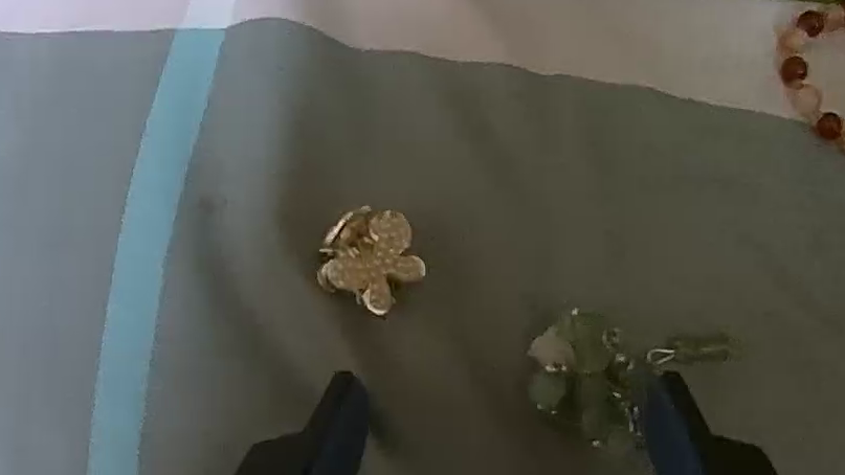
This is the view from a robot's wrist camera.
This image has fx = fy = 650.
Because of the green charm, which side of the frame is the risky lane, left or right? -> right
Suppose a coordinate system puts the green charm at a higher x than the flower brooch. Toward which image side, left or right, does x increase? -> right
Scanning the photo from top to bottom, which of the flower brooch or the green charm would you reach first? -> the flower brooch
